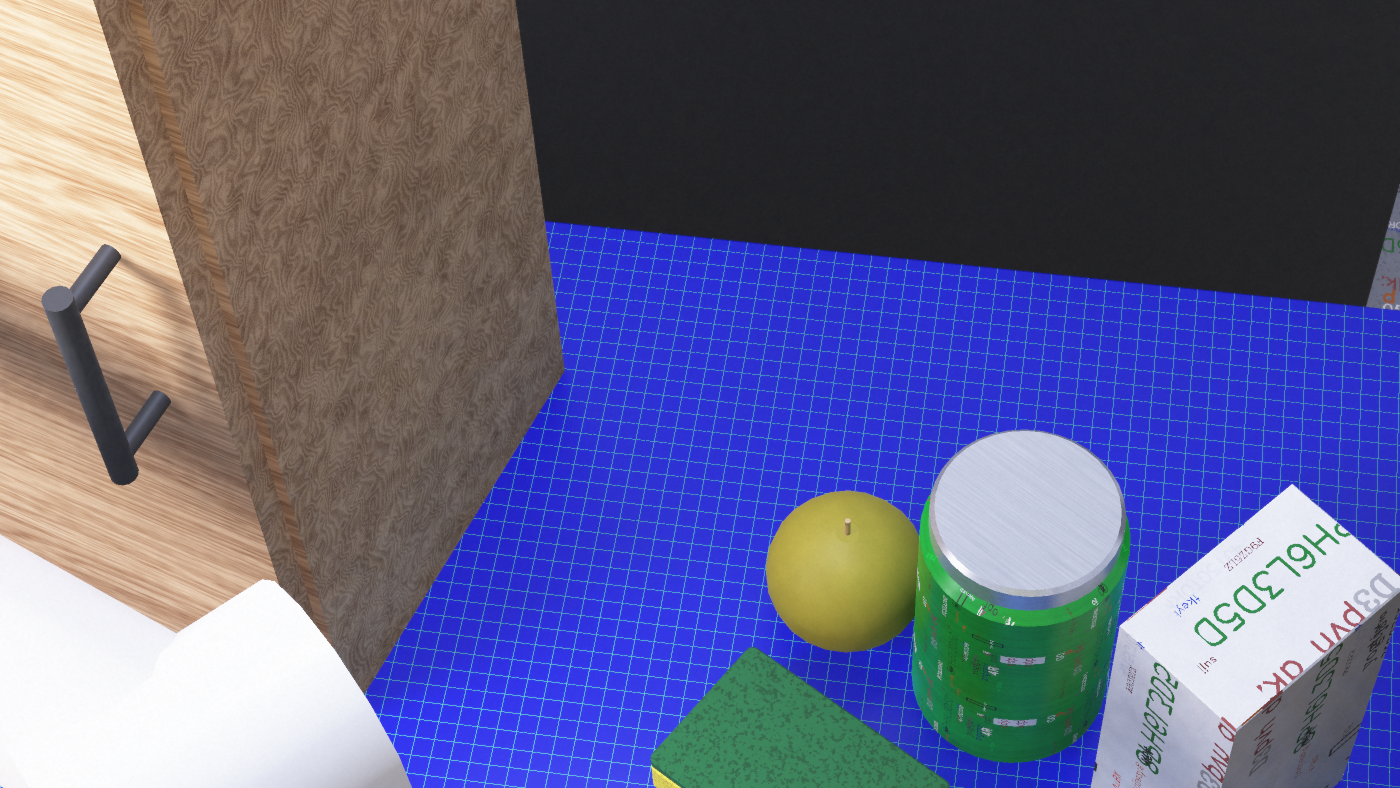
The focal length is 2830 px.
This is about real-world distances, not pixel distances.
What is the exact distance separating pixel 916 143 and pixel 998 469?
72.4 centimetres

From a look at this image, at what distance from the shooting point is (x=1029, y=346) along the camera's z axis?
1364 millimetres

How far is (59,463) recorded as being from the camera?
115.5 centimetres

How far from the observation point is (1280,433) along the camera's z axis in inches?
52.40

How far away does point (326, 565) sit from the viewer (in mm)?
1175

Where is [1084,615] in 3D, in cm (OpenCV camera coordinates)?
(15.5, 8.9, 113.7)

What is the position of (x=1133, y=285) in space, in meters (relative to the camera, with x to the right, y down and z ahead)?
(0.212, -0.053, 1.381)

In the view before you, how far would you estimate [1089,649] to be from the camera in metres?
1.17

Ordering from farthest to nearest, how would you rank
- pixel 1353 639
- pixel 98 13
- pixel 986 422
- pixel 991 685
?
pixel 986 422, pixel 991 685, pixel 1353 639, pixel 98 13

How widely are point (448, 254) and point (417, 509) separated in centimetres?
13.3

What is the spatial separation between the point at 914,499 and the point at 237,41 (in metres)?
0.48

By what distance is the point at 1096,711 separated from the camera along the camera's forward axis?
1.24m

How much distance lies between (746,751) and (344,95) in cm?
35.7

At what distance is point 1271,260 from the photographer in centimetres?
189.2

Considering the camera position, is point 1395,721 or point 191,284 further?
point 1395,721

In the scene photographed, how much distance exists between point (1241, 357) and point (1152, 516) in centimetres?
10.1

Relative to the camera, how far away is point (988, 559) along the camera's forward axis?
1.13m

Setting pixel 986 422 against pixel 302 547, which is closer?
pixel 302 547

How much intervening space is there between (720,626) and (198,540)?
0.26 metres

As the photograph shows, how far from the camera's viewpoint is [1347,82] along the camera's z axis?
173.4 centimetres

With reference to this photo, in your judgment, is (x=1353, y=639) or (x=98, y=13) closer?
(x=98, y=13)

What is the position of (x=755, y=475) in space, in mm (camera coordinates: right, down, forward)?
(26, 38, 1328)

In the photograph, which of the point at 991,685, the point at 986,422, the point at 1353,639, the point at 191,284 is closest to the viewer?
the point at 191,284
